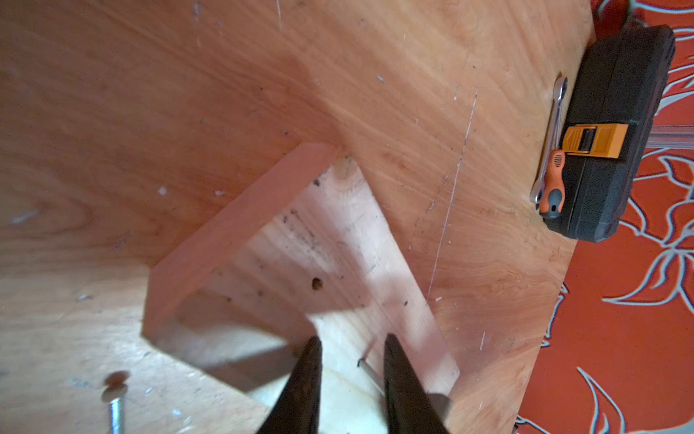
Taken left-right from the claw, the loose nail at (116, 407) is located nine centimetres left.
In the plane at right angles to the fingers, the tool must move to align with the pale wood block at (338, 244) by zero centimetres left and four centimetres up.
The black case at (608, 131) is located forty centimetres from the end effector's fingertips.
Measured at the fingertips, my distance to the orange-handled screwdriver at (553, 181) is thirty-five centimetres.
Measured sideways from the fingers, the position of the thin nail at (370, 371) is one centimetre right.
Seen from the wrist camera, the metal wrench at (551, 131) sits off the gripper axis vertically, at three centimetres up.
